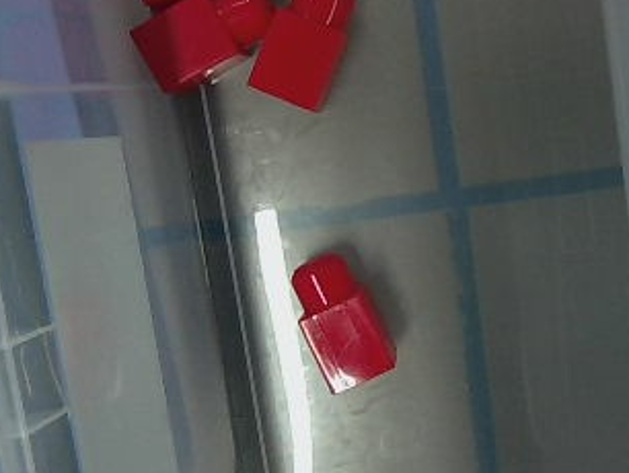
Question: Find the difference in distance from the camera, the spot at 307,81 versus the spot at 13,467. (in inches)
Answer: 4.5 inches

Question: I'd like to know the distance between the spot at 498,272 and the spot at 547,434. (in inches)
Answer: 3.3 inches

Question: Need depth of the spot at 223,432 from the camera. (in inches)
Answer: 18.0 inches

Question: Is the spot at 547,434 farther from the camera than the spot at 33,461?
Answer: Yep

